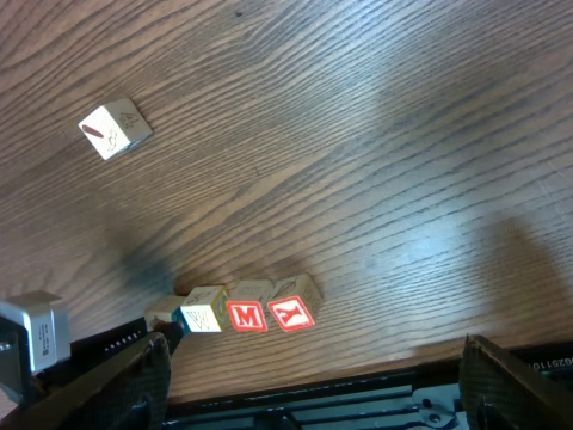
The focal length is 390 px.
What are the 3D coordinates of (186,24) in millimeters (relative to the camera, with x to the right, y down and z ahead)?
(-65, -125, 257)

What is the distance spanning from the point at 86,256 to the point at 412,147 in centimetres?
32.2

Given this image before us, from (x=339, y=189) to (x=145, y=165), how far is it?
159mm

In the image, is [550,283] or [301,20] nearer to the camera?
[301,20]

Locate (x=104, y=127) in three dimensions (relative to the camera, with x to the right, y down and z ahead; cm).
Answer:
(-12.5, -6.1, 27.6)

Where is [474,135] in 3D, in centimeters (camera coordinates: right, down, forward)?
(11.7, -4.9, 23.2)

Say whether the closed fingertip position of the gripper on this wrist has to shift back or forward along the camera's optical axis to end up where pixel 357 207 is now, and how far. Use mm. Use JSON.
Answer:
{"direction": "forward", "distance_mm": 184}

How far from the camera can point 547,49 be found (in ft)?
0.659

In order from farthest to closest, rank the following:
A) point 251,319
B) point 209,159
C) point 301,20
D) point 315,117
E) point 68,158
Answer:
point 68,158
point 251,319
point 209,159
point 315,117
point 301,20

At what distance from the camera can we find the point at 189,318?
0.341 m

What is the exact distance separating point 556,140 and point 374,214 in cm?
12.2

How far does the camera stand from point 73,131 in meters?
0.325

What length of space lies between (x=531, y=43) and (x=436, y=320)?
20.6cm

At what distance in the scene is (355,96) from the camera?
244 millimetres

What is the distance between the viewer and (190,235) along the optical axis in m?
0.339

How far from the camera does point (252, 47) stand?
250 mm

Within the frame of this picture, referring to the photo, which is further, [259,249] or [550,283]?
[259,249]

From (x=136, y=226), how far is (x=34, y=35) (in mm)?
162

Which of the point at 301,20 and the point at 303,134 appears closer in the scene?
the point at 301,20

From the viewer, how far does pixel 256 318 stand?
0.317m

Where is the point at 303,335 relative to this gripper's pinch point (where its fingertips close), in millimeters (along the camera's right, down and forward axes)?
(10, 75, 257)

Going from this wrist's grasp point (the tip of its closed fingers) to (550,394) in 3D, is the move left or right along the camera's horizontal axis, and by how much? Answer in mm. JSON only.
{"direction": "right", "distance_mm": 37}

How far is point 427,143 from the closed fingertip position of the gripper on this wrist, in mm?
189

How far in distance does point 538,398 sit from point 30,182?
414mm

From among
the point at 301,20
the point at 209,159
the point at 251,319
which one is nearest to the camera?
the point at 301,20

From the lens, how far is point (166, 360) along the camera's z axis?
0.096 metres

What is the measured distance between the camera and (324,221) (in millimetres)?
293
